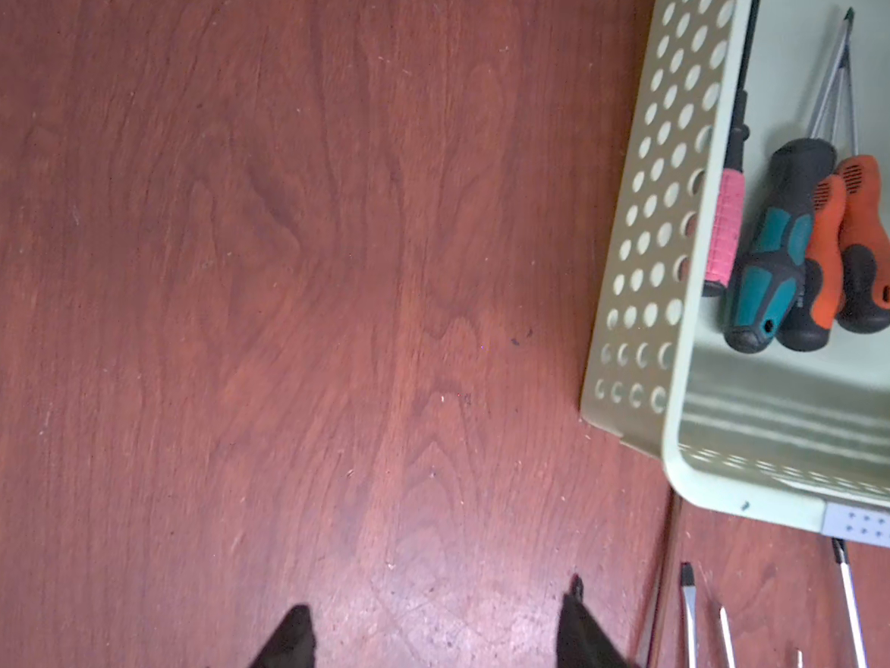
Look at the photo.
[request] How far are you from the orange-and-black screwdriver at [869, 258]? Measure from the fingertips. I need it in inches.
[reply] 10.7 in
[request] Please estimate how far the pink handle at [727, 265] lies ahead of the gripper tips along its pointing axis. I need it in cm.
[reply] 16.1 cm
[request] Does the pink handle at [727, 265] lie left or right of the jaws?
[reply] right
